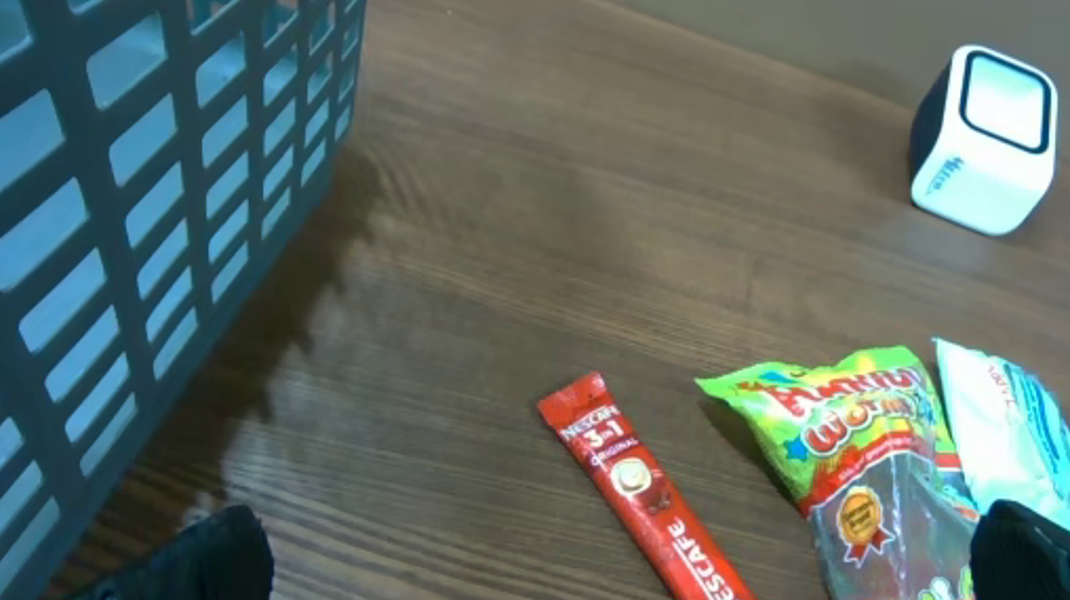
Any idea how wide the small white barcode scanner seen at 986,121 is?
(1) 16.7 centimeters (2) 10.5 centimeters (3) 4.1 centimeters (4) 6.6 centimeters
2
